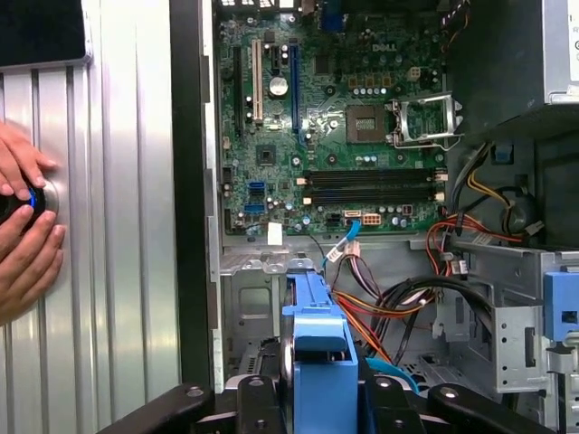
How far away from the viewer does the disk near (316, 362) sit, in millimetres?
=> 113 millimetres
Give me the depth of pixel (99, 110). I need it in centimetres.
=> 41.3 centimetres
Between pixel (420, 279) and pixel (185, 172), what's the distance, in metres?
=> 0.244 metres
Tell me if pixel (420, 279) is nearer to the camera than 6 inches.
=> no
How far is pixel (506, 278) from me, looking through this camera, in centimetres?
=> 29.2 centimetres
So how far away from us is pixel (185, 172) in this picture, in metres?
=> 0.237 metres
